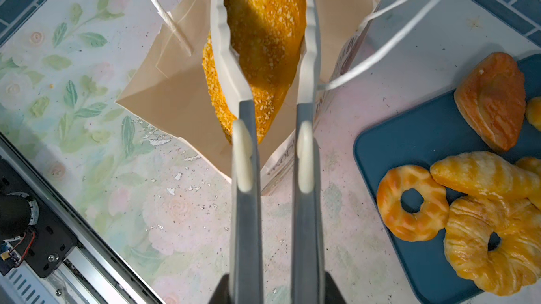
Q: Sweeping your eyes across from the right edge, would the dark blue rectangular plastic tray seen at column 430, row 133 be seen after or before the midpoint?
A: Before.
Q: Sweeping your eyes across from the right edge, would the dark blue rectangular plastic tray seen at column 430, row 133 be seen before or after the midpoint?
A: Before.
